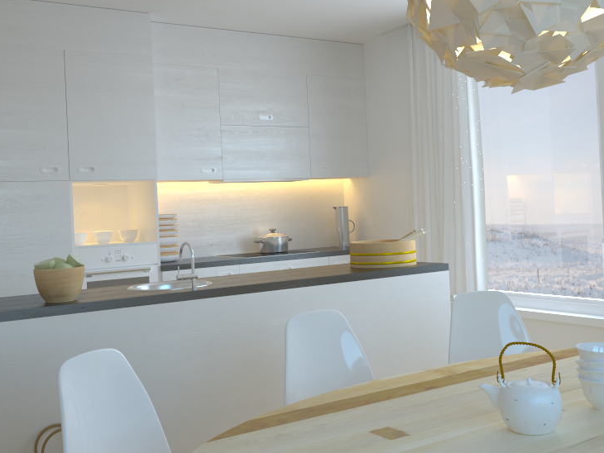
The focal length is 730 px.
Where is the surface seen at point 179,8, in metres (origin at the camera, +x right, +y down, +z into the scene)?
(-0.84, -1.49, 4.97)

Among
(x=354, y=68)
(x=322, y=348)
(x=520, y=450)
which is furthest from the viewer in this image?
(x=354, y=68)

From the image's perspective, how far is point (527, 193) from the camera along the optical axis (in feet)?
16.4

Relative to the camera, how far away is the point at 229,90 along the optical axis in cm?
560

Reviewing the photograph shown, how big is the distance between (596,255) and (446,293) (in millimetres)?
1166

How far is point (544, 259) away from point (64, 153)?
10.6ft

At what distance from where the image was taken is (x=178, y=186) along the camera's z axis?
578 centimetres

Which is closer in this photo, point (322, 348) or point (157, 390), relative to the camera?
point (322, 348)

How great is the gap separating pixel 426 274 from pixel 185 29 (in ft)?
8.89

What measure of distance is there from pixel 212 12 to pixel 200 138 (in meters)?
0.92

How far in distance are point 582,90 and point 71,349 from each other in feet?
11.2

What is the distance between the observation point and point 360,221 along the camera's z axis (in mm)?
6456

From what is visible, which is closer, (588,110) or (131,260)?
(588,110)

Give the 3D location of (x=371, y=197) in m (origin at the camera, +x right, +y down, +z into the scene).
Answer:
(0.60, -0.25, 6.30)

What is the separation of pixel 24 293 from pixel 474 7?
368cm

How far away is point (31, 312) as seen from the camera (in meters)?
2.90

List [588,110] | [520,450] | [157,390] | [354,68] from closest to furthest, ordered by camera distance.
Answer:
[520,450], [157,390], [588,110], [354,68]

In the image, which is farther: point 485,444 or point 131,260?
point 131,260

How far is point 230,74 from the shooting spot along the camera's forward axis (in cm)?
560

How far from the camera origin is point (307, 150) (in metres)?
5.98

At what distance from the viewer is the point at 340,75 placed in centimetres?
616

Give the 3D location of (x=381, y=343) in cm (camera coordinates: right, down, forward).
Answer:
(42, 61, 383)

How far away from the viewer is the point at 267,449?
1.73m
